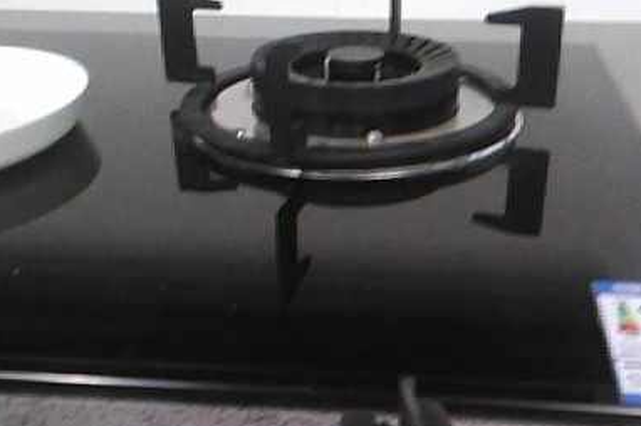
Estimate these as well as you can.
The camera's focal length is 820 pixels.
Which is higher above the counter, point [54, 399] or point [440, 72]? It's point [440, 72].
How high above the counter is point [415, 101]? Its height is 2.8 centimeters.
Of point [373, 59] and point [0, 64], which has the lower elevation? It's point [0, 64].
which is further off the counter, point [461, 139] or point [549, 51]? It's point [549, 51].
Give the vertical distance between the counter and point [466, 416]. It's 0.0 centimeters up.
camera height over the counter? It's 15.3 centimeters up.
